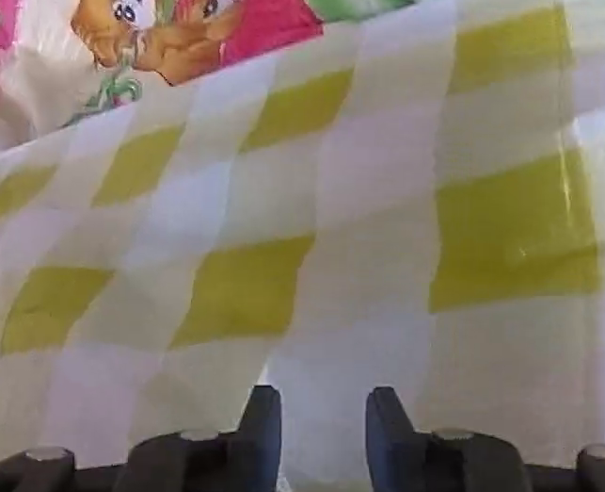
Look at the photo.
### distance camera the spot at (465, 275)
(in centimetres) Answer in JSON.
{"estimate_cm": 22.2}

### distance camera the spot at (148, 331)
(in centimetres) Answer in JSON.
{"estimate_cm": 28.4}

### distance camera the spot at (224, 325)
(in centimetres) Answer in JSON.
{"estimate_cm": 26.6}

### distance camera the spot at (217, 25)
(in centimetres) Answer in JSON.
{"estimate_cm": 47.1}

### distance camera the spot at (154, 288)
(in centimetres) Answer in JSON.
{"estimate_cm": 30.5}

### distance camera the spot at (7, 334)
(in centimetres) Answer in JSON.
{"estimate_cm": 33.2}

